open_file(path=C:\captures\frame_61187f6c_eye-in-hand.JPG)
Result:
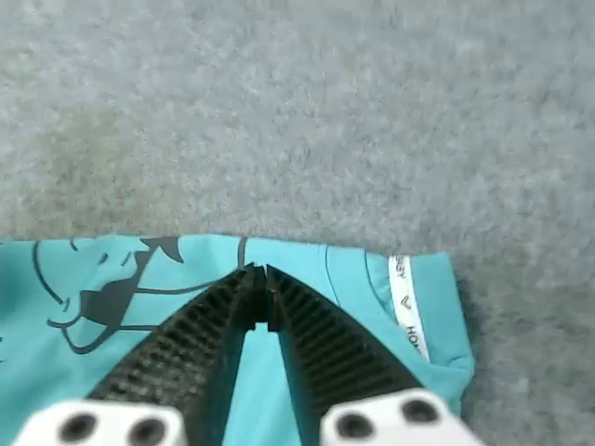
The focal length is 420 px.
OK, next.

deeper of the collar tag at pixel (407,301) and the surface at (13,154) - the surface at (13,154)
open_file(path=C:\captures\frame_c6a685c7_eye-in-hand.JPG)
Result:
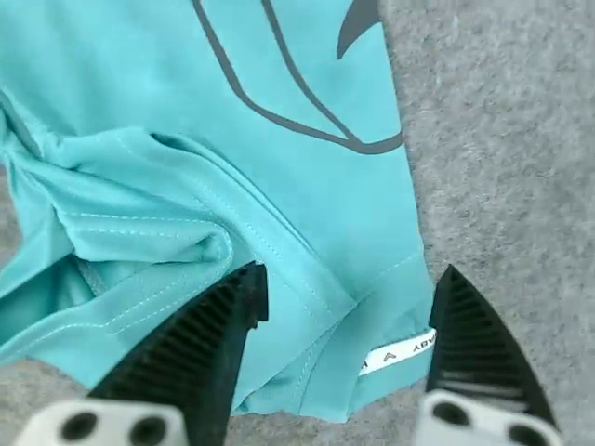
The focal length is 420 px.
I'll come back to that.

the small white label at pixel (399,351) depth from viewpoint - 187 millimetres
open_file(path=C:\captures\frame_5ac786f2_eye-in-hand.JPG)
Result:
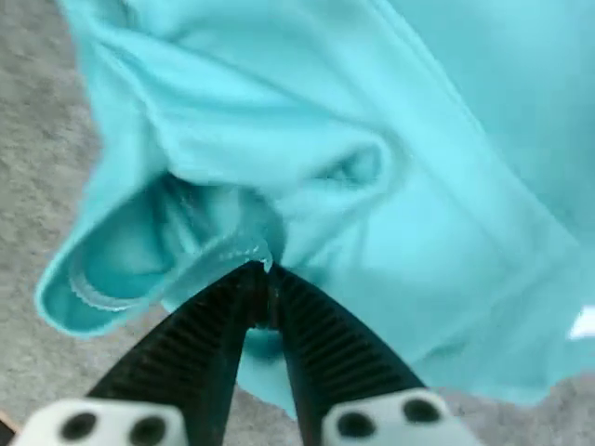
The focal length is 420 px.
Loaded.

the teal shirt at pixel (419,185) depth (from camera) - 118 millimetres
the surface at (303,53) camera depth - 107 millimetres
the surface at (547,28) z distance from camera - 105 millimetres
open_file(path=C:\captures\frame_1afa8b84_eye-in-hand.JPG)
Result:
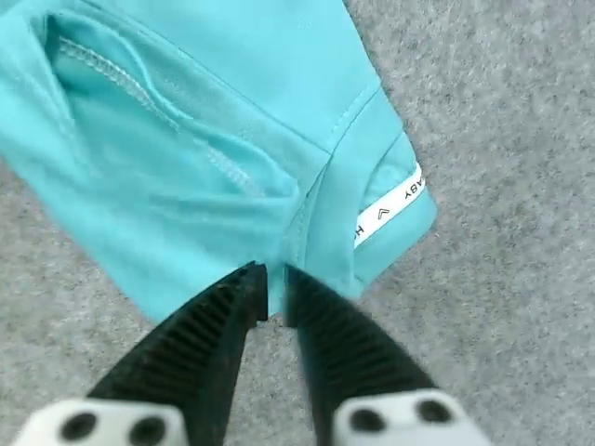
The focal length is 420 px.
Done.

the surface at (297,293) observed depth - 122 millimetres
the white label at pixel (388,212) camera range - 173 millimetres
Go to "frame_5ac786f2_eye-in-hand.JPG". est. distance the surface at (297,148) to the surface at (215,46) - 33 millimetres
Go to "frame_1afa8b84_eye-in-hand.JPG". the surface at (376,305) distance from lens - 203 millimetres
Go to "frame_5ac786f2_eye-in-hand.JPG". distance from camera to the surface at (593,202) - 118 millimetres
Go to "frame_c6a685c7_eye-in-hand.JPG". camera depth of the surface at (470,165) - 170 millimetres
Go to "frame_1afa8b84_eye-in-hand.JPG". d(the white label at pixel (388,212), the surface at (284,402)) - 111 millimetres
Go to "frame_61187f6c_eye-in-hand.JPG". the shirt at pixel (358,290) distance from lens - 214 millimetres
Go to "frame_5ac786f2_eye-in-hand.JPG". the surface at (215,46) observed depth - 107 millimetres
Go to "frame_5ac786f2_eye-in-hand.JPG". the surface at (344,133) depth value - 110 millimetres
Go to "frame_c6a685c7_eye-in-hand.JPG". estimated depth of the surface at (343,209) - 174 millimetres
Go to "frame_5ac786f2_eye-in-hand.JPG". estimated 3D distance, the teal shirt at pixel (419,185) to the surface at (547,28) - 49 millimetres
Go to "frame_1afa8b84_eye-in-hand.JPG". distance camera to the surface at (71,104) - 149 millimetres
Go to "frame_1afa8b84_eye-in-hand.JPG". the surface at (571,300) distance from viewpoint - 217 millimetres
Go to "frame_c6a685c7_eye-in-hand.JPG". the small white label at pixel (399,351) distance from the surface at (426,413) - 117 millimetres
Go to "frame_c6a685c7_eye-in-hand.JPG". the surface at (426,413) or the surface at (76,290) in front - the surface at (426,413)
